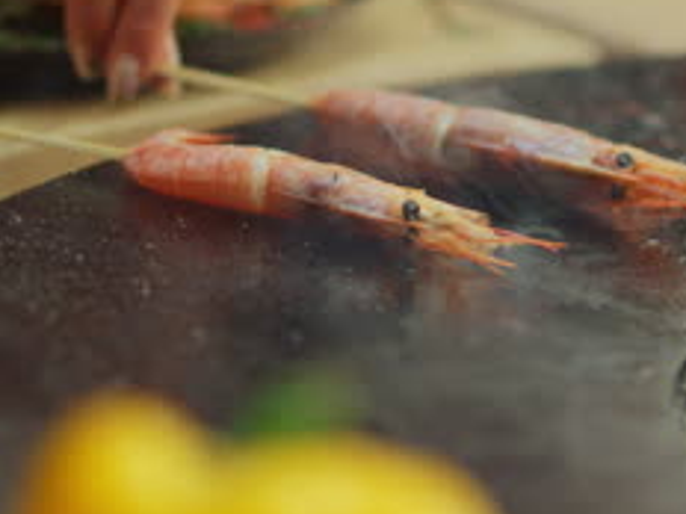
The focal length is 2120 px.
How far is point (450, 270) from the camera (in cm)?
66.2
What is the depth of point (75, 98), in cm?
91.1
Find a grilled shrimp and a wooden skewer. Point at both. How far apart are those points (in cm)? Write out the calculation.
Grilled shrimp: at (314, 193), depth ≈ 67.9 cm
Wooden skewer: at (48, 140), depth ≈ 73.3 cm
Gap across the image ≈ 10.0 cm
Depth gap = 73.3 - 67.9 = 5.4 cm
Distance = sqrt(gap across the image^2 + depth gap^2) = sqrt(10.0^2 + 5.4^2) = 11.4 cm
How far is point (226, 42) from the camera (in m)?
0.934
